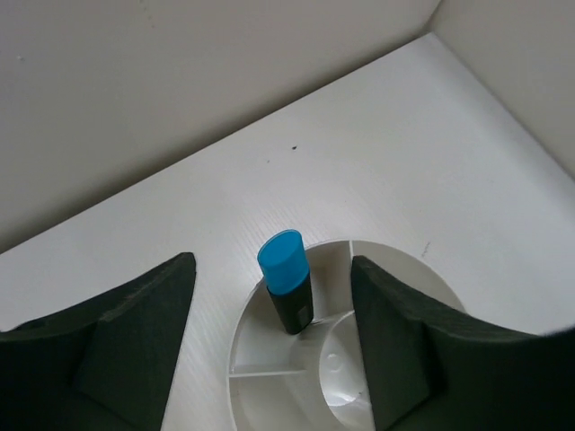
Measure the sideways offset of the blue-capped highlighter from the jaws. Right 5 millimetres
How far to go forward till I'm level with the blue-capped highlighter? 11 millimetres
